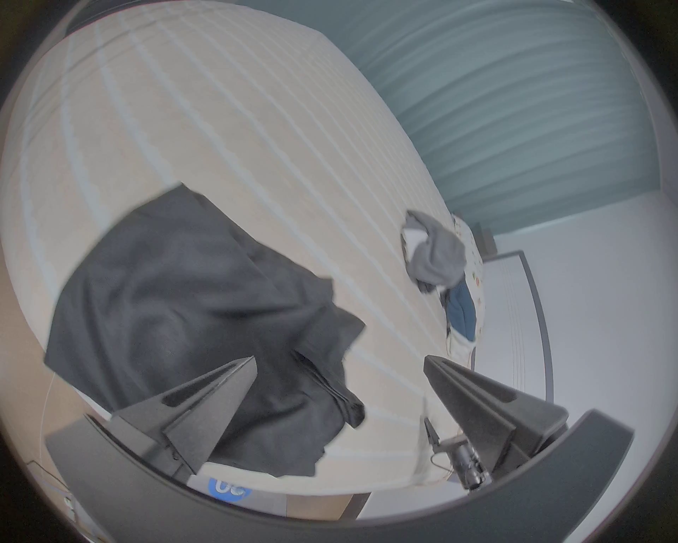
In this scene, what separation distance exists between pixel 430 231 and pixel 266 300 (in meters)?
0.462

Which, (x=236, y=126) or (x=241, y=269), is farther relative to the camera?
(x=236, y=126)

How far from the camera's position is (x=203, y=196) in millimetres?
155

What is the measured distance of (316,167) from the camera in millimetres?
282

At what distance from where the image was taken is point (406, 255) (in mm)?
425

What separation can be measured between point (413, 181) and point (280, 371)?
2.543ft

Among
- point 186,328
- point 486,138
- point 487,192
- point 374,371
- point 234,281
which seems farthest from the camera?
point 487,192

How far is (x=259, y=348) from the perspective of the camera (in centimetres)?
15.6

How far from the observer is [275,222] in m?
0.214

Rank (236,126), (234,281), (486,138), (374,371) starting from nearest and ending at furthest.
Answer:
(234,281)
(236,126)
(374,371)
(486,138)

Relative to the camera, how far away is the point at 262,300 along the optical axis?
16.9 cm

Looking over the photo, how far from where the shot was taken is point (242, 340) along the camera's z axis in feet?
0.484

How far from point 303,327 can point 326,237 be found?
134mm

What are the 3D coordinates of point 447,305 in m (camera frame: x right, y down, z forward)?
(0.390, 0.121, 0.583)

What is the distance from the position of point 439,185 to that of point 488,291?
35.92 inches

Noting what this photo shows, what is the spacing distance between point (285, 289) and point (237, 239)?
2.80 inches

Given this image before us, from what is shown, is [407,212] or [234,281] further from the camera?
[407,212]

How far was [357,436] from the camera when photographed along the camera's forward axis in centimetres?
22.5

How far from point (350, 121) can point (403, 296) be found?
484 millimetres

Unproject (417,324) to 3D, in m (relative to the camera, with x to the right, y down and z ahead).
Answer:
(0.196, 0.130, 0.419)

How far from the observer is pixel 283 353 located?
171mm

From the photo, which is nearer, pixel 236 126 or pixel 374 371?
pixel 236 126

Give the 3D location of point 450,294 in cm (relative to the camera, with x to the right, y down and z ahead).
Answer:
(39.1, 7.8, 57.0)
